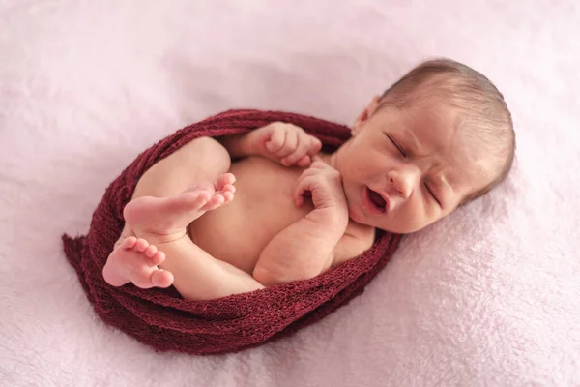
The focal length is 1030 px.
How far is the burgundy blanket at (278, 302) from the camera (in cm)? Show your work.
Edges: (68, 263), (349, 127)
True size ≈ 20.4 cm
Size in pixels = √((349 - 68)² + (263 - 127)²) = 312 px
Distance from the camera = focal length · true size / size in pixels = 1030 · 20.4 / 312 = 67.3 cm
